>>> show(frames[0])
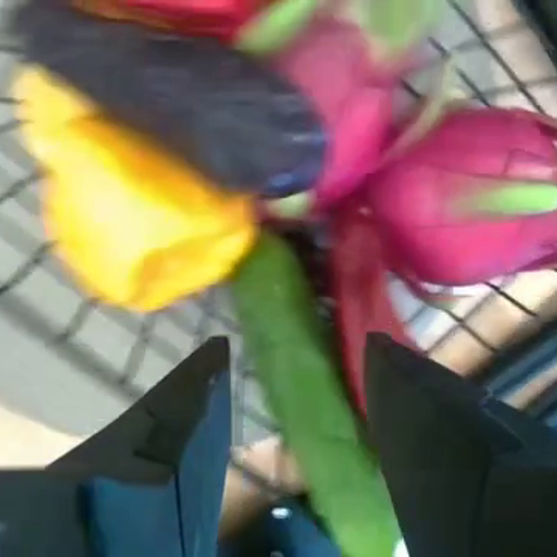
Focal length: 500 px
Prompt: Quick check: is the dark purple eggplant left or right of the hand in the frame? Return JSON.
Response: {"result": "left"}

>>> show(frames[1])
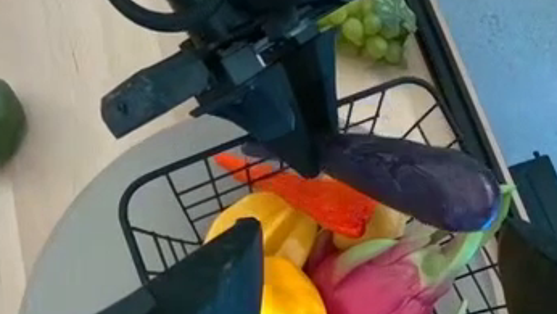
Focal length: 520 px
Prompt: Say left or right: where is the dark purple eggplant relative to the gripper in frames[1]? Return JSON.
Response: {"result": "right"}

